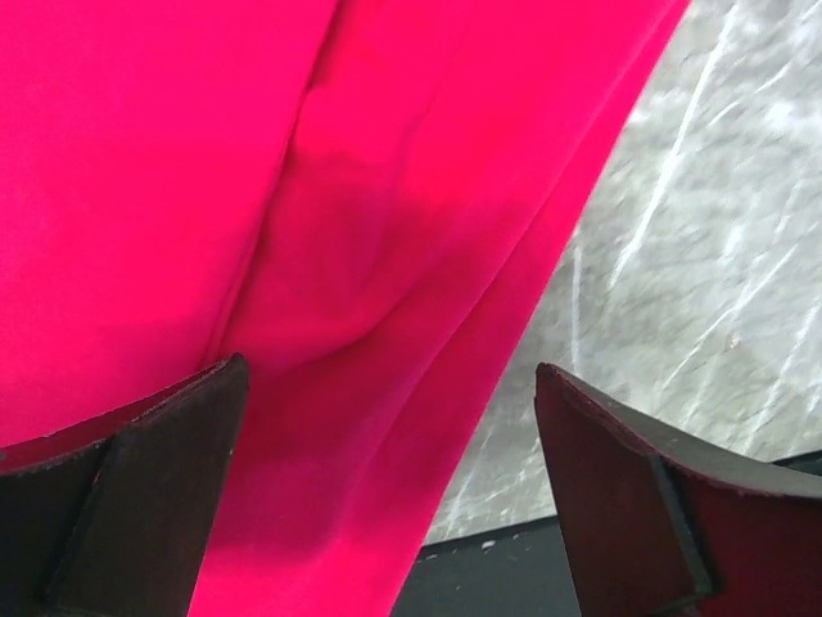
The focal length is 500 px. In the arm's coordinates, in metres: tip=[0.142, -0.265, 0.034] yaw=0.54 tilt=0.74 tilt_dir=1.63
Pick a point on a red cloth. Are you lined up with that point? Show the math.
Red cloth: pixel (326, 189)
Where the gripper would land if lowered straight down: (368, 351)
Offset right in the image ≈ -0.012 m
Offset up in the image ≈ 0.052 m
Image right, in the arm's axes = (cos(yaw), sin(yaw)) = (cos(0.54), sin(0.54)) = (0.858, 0.514)
Image up, in the arm's axes = (-sin(yaw), cos(yaw)) = (-0.514, 0.858)
Move = offset right × image right + offset up × image up = -0.012 × (0.858, 0.514) + 0.052 × (-0.514, 0.858) = (-0.037, 0.038) m
New position = tip + move = (0.142, -0.265) + (-0.037, 0.038) = (0.105, -0.227) m
Distance to move = √((-0.037)² + 0.038²) = 0.053 m
Lined up (within 0.02 m)? 0.053 ≥ 0.02, so no
